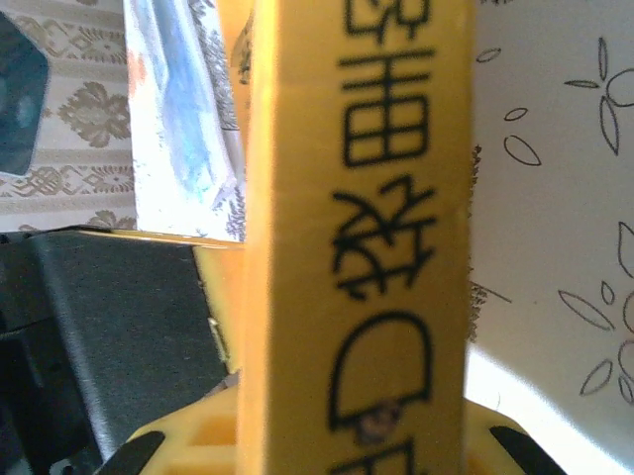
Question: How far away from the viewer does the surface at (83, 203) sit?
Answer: 438 millimeters

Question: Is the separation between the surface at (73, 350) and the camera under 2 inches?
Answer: no

